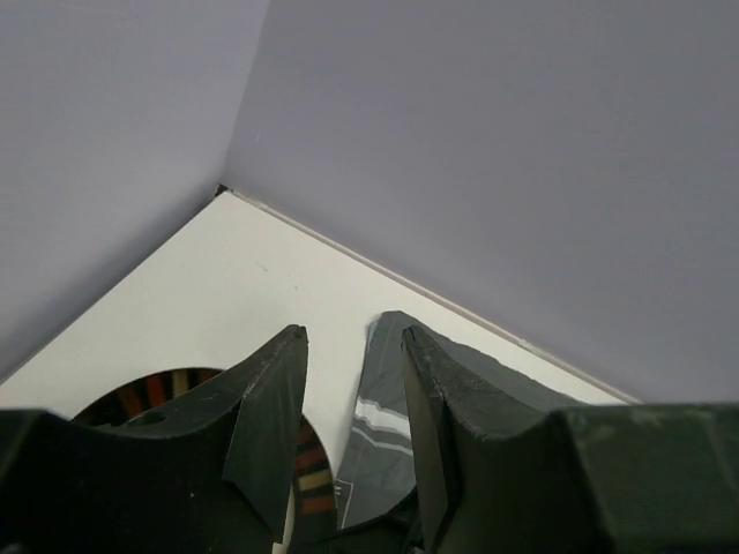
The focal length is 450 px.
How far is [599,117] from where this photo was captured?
2.023 feet

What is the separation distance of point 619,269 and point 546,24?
15.63 inches

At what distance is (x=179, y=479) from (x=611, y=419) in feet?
0.152

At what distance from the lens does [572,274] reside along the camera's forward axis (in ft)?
2.499

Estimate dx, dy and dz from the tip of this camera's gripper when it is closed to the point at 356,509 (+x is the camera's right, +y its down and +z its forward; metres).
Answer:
(-0.011, 0.210, 0.302)

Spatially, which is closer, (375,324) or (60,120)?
(60,120)

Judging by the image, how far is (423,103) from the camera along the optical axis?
25.73 inches

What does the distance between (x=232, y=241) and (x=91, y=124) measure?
0.984 feet

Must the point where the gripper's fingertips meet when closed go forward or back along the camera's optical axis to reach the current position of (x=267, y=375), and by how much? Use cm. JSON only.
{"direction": "back", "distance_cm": 5.0}

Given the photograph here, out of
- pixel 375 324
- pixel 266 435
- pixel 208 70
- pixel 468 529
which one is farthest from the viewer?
pixel 375 324

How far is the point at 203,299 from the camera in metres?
0.569

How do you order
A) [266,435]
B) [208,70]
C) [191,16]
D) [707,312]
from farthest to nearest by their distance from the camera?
[707,312], [208,70], [191,16], [266,435]

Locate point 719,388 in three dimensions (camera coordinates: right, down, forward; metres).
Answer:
(0.648, 0.195, 0.835)

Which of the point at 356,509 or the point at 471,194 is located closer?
the point at 356,509

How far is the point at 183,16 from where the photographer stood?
0.441 meters

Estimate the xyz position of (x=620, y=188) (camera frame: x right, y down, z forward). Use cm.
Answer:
(36.8, -14.1, 66.6)

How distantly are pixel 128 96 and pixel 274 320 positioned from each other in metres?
0.303

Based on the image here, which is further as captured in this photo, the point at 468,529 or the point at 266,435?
the point at 266,435

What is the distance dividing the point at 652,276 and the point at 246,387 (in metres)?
0.806

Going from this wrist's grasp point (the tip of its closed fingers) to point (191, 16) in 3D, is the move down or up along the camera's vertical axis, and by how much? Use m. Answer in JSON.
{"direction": "up", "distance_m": 0.287}

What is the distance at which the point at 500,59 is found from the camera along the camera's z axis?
1.968ft

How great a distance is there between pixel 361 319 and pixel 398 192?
0.719 ft

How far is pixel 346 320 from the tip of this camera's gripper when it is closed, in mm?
520

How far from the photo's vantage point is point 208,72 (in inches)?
21.54

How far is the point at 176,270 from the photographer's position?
0.581 meters

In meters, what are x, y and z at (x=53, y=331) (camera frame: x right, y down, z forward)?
(-0.340, 0.051, 0.476)

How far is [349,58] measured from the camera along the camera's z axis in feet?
2.091
